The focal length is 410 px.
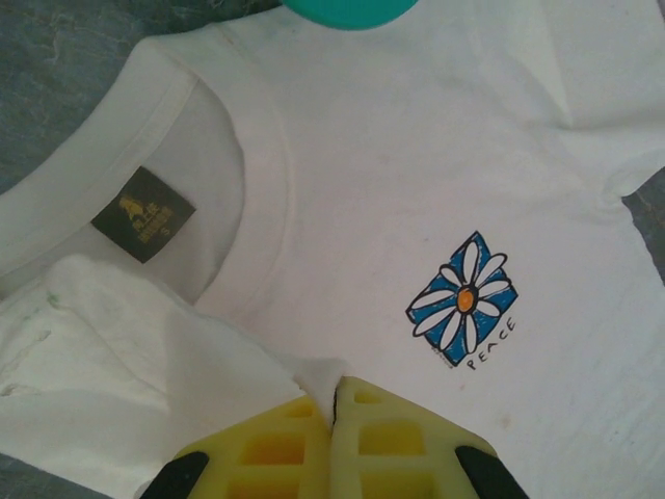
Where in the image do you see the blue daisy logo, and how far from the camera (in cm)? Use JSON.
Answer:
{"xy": [464, 299], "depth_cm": 29.0}

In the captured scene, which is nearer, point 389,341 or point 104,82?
point 104,82

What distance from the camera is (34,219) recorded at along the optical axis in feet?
0.637

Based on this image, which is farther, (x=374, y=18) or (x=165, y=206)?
(x=165, y=206)

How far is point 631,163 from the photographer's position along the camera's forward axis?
1.036ft

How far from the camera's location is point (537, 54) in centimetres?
26.7

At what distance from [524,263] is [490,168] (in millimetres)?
79

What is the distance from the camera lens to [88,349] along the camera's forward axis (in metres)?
0.187

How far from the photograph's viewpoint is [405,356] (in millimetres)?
283

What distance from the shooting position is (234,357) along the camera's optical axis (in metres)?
0.180

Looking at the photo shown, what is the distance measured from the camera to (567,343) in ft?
1.102

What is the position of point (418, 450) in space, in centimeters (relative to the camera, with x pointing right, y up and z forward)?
(1.5, -3.4, 6.8)

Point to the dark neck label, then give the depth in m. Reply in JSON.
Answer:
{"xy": [142, 213], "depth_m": 0.209}

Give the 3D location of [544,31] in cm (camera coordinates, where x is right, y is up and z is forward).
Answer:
(14.2, 14.3, 26.5)

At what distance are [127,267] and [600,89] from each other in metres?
0.334

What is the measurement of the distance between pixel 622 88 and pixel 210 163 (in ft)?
0.982

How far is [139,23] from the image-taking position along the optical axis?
0.191 metres

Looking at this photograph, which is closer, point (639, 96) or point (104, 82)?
point (104, 82)

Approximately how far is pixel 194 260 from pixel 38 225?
0.244 feet
